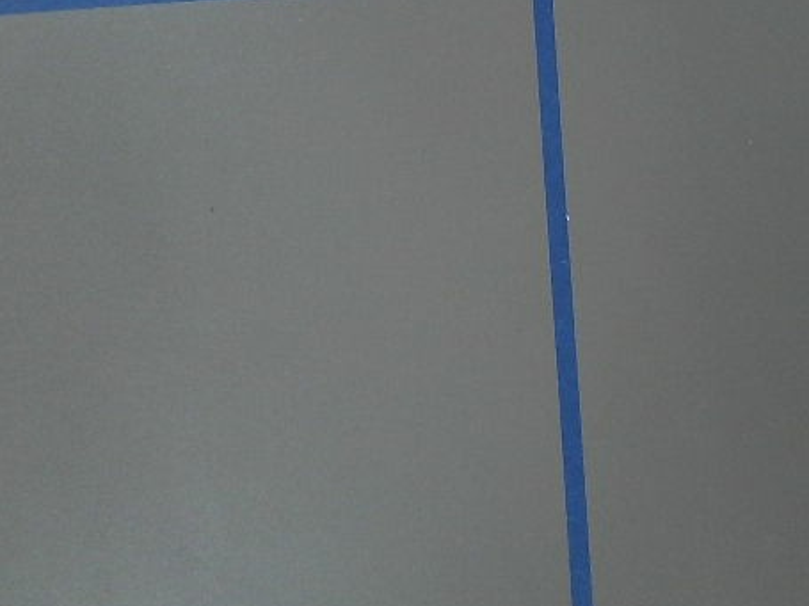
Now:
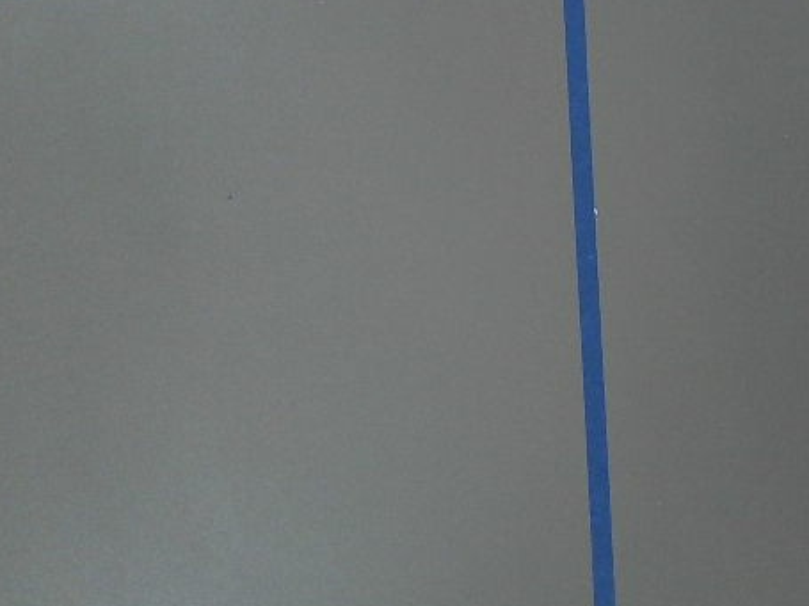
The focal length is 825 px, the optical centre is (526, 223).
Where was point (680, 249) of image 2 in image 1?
[649, 254]
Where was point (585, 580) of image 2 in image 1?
[562, 578]
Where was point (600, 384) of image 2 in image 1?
[573, 387]
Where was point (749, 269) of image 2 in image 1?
[717, 272]
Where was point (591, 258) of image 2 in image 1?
[563, 264]
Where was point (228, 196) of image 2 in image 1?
[211, 208]
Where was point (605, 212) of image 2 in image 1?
[576, 219]
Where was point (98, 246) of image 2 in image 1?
[85, 258]
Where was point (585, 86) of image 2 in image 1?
[556, 97]
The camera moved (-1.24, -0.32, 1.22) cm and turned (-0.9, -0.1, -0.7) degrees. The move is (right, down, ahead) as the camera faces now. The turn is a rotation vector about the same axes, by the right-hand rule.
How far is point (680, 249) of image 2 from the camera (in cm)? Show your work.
Same point in image 1: (649, 254)
Lens distortion: small
With the camera's turn undone = (649, 254) rotated by (0.9, 0.1, 0.7) degrees = (650, 243)
Shift in x = 650 - 680 = -30 px
Pixels from centre = 650 - 526 = 124 px
Depth = (focal length · move right - pixels from centre · move ahead) / shift = (825 · (-1.24) - 124 · 1.22) / (-30) = (-1023 - 151.28) / (-30) = -1174.28 / (-30) = 39.1 cm
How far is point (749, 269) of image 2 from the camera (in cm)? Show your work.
Same point in image 1: (717, 272)
Lens distortion: small
With the camera's turn undone = (717, 272) rotated by (0.9, 0.1, 0.7) degrees = (718, 261)
Shift in x = 718 - 749 = -31 px
Pixels from centre = 718 - 526 = 192 px
Depth = (focal length · move right - pixels from centre · move ahead) / shift = (825 · (-1.24) - 192 · 1.22) / (-31) = (-1023 - 234.24) / (-31) = -1257.24 / (-31) = 40.6 cm
